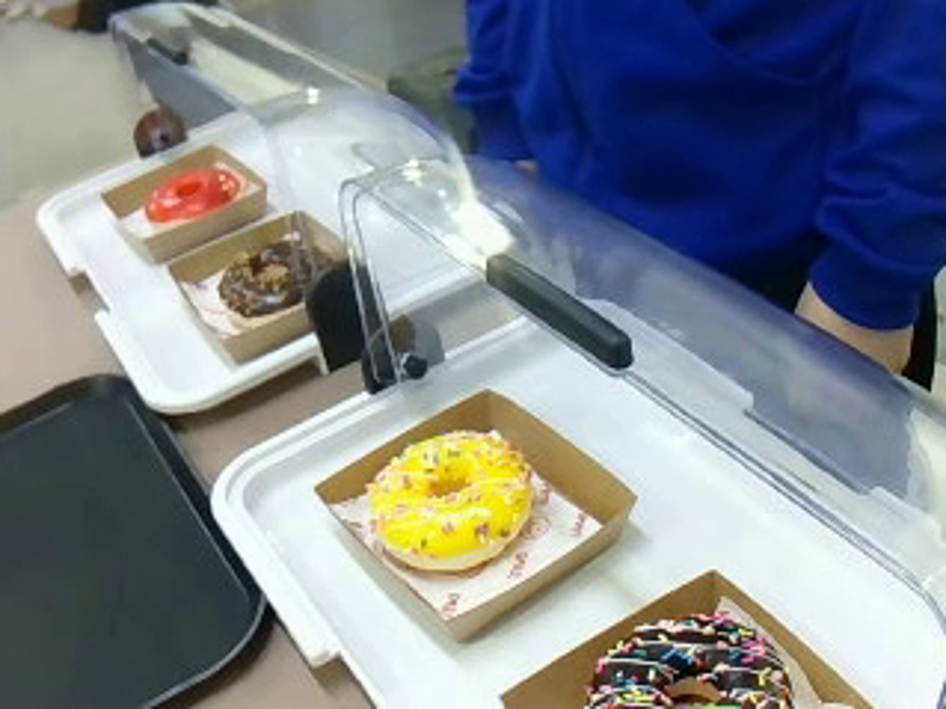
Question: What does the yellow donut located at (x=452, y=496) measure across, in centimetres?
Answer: I'd estimate 9.1 centimetres.

